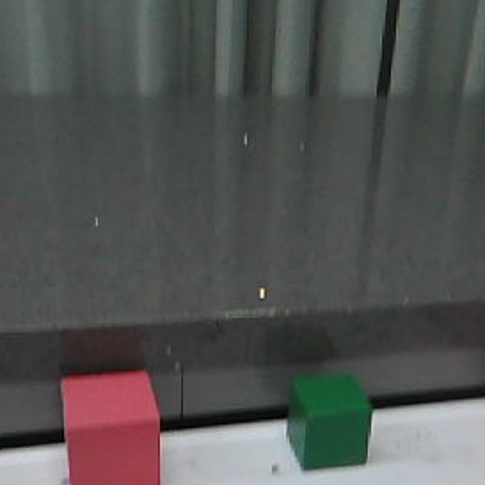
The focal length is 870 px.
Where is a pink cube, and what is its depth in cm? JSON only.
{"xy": [111, 407], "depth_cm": 56.8}
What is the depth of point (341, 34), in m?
1.185
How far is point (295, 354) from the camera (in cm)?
65.1
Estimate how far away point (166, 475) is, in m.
0.611
